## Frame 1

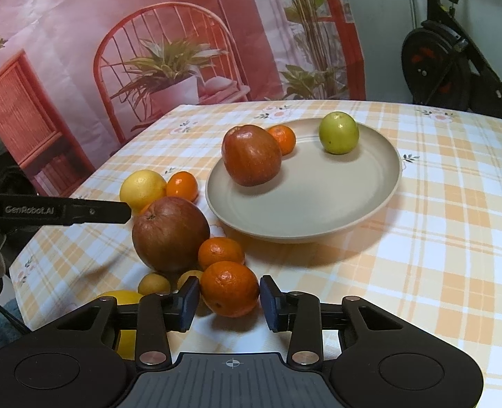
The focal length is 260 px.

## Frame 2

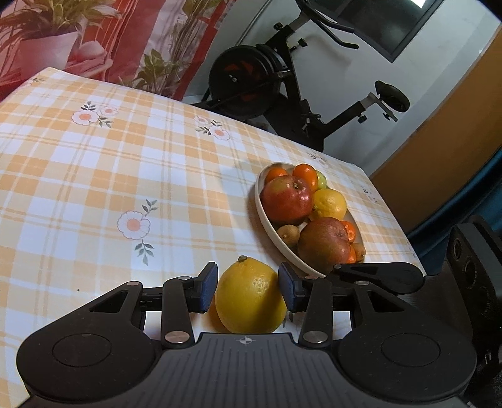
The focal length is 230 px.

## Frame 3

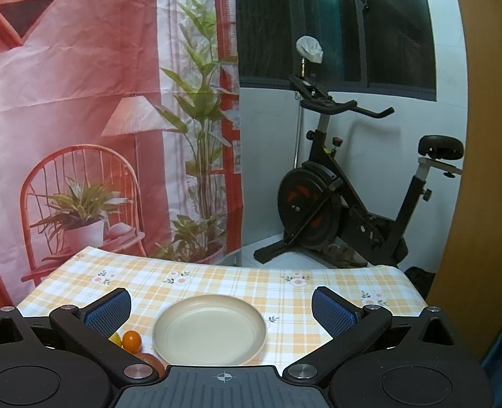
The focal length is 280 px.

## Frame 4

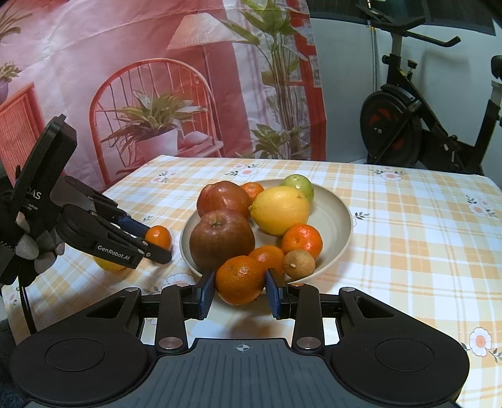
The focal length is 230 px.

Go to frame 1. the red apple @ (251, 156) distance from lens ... 248 mm
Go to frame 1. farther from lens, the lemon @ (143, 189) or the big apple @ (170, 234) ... the lemon
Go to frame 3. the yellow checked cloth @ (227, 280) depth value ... 624 mm
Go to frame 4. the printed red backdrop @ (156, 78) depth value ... 583 mm
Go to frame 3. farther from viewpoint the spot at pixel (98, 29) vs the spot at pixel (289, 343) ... the spot at pixel (98, 29)
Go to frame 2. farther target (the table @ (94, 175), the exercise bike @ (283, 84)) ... the exercise bike
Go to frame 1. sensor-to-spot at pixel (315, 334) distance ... 67 mm
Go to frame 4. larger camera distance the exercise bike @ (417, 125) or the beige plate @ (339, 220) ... the exercise bike
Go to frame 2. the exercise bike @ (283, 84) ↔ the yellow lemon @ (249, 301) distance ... 1352 mm
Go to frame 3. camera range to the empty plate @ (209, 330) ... 460 mm
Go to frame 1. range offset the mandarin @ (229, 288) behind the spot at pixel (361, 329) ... 64 mm
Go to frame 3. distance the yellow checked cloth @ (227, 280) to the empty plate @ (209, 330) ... 172 mm
